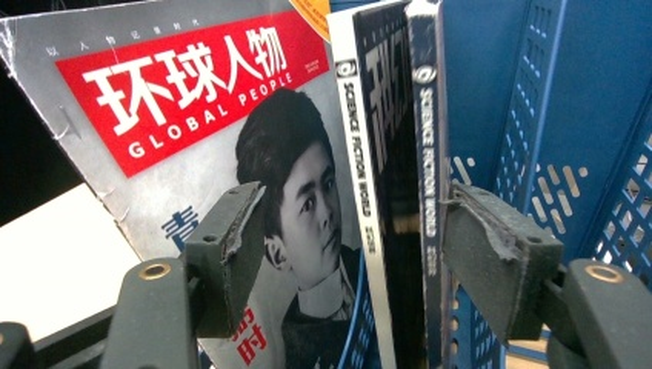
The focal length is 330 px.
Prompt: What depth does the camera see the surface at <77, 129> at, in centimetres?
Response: about 12.4 centimetres

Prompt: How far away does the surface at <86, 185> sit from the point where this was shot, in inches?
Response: about 5.0 inches

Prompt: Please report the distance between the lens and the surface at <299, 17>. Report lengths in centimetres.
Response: about 23.5 centimetres

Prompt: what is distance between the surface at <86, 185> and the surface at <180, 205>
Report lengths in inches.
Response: about 1.5 inches

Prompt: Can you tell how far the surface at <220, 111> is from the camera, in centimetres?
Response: about 17.4 centimetres

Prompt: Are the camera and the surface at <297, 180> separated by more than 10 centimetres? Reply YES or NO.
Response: YES

